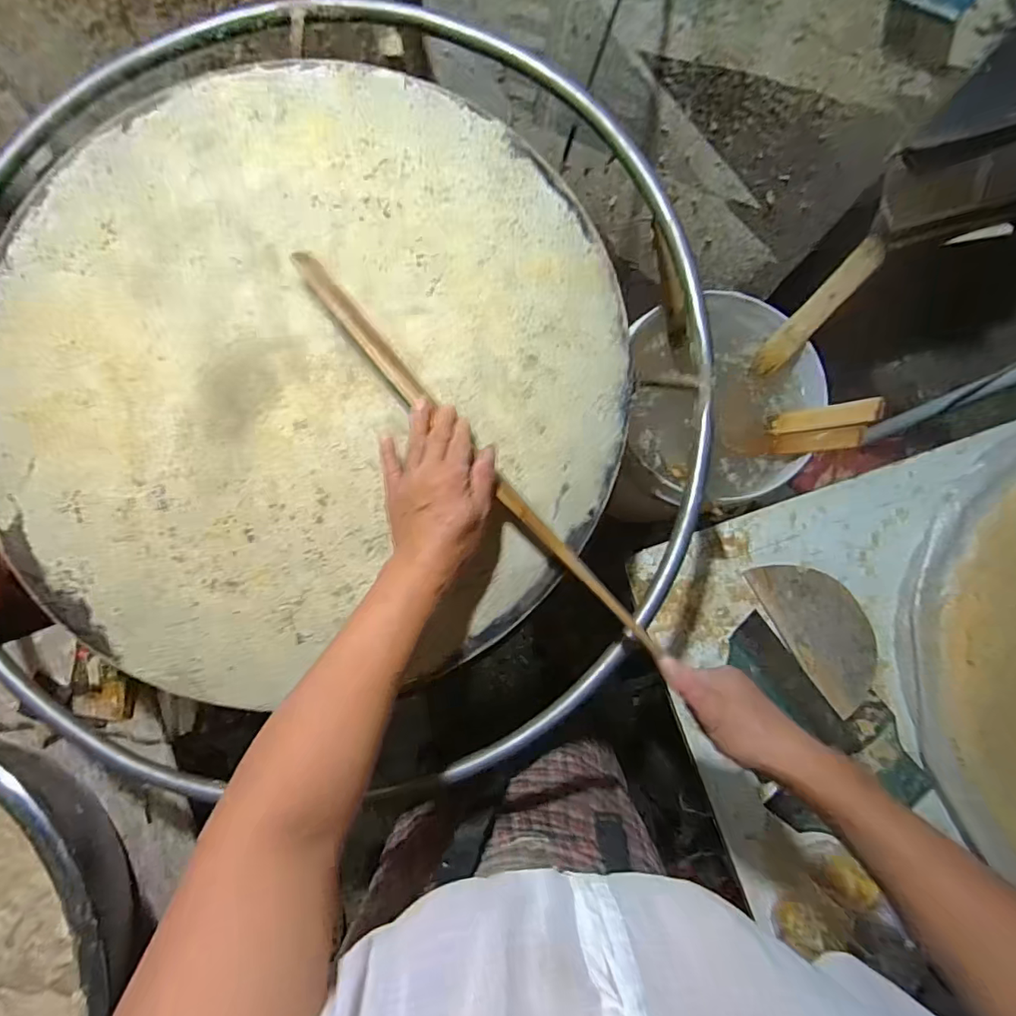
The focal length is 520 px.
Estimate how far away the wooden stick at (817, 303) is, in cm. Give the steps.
Edges: (884, 242), (755, 374)
Physical size ≈ 23.7 cm
Size in the image = √((884 − 755)² + (374 − 242)²) = 185 px
Depth = focal length × physical size / size in the image = 520 × 23.7 / 185 = 66.6 cm
